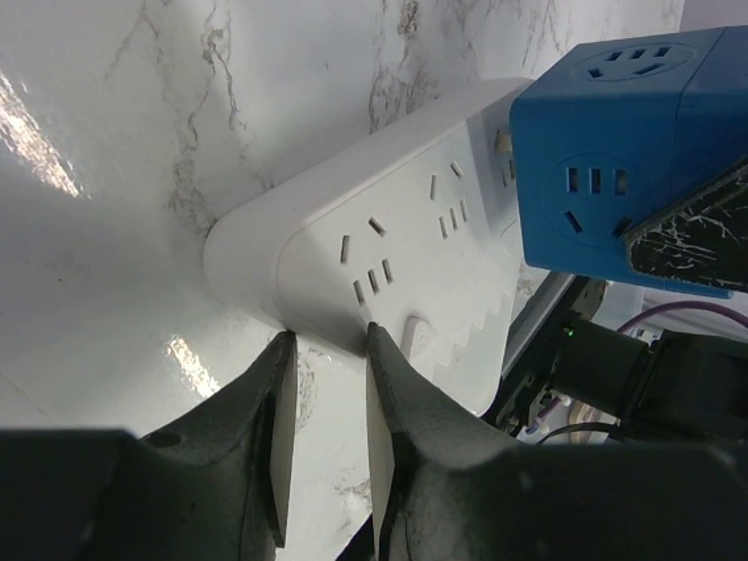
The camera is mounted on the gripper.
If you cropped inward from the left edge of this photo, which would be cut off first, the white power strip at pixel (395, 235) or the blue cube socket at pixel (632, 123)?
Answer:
the white power strip
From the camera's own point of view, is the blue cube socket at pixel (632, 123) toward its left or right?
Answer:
right
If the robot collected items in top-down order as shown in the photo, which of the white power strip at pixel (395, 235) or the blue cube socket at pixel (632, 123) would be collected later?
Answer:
the white power strip
